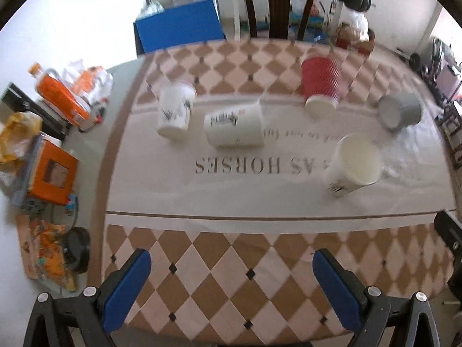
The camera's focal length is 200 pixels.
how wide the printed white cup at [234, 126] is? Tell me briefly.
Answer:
3.5 in wide.
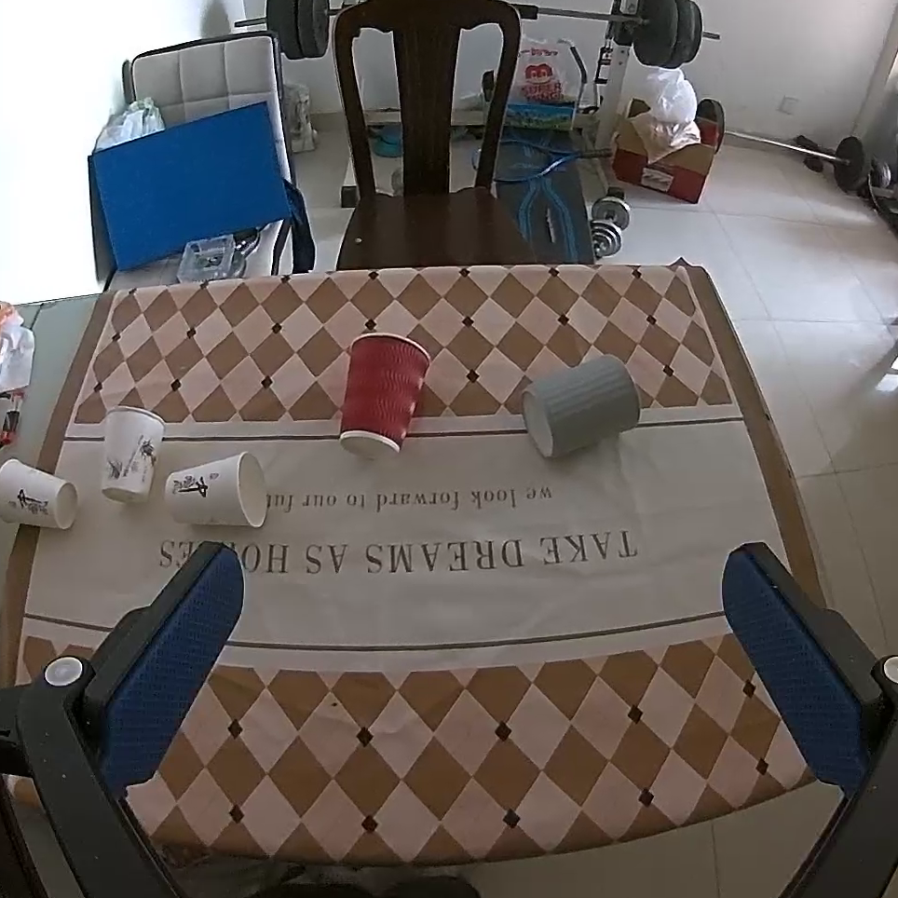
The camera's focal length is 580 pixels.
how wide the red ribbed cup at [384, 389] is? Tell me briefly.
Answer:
3.0 in wide.
